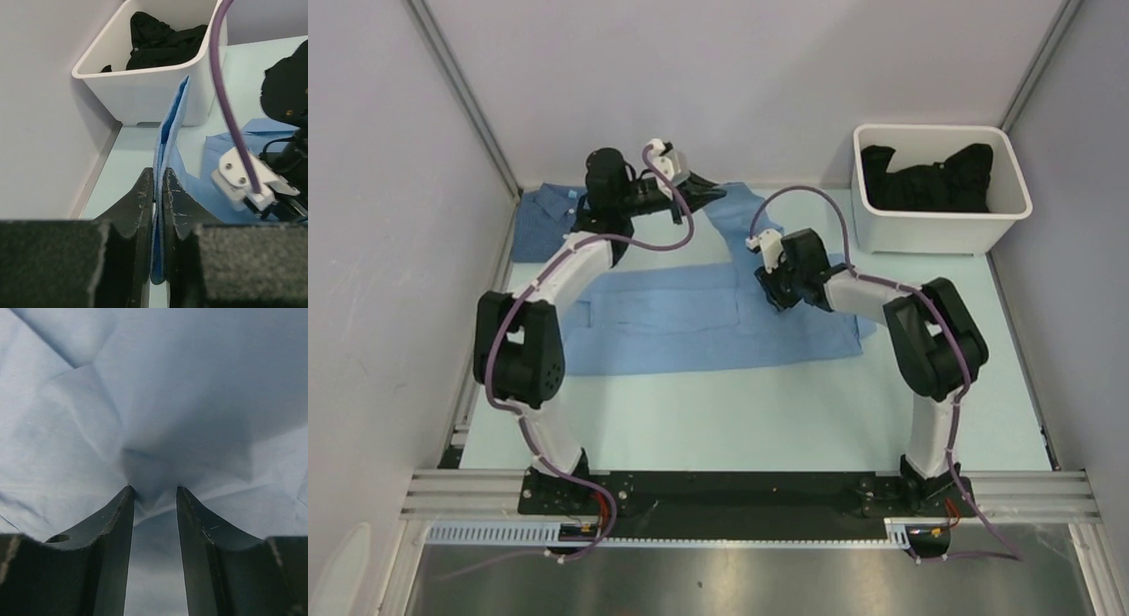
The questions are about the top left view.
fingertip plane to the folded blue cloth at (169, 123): 1.9 cm.
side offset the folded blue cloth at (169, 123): Right: 0.6 cm.
